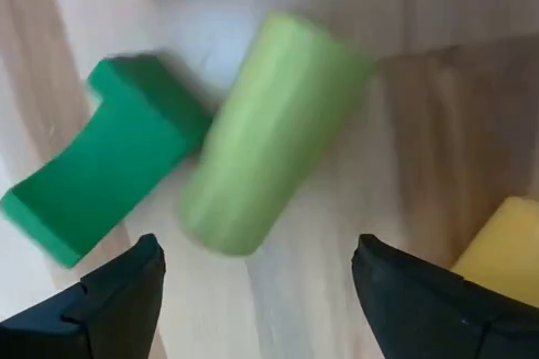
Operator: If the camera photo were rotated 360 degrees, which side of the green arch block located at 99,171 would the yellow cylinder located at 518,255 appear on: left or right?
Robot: right
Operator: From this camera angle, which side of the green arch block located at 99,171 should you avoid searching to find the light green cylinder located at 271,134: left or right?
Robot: left
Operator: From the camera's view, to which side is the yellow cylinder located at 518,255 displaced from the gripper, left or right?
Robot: right
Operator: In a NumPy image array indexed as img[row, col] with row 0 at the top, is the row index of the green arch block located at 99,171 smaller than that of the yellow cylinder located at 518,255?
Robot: yes
